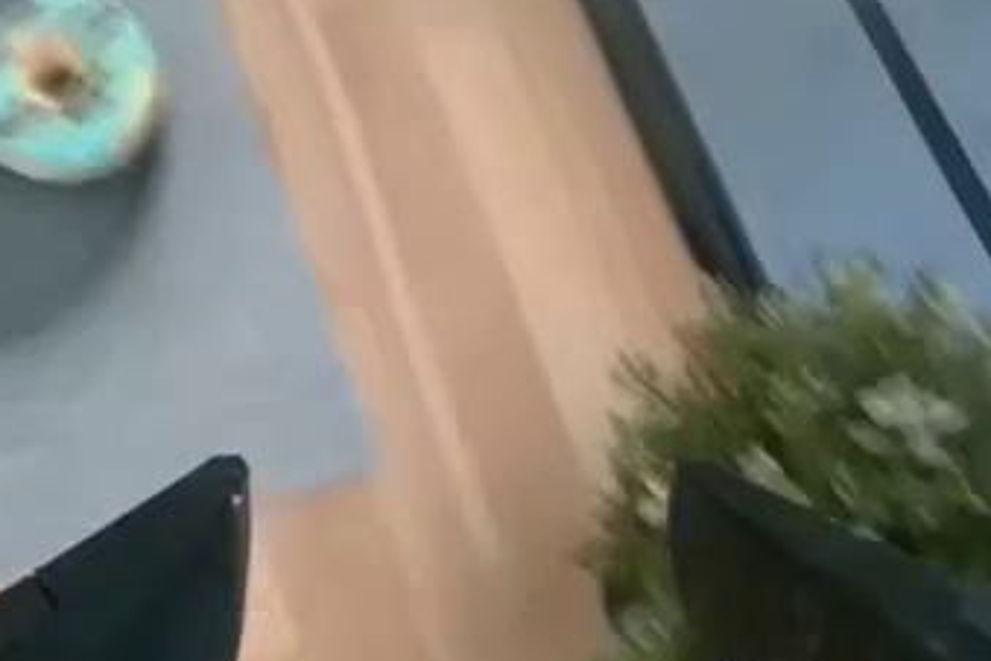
- Which side edge of the frame is the green donut at (54, 80) closest to: right or left?
= left
- Counting pixel columns from the left edge, does the green donut at (54, 80) come after the middle column?
= no
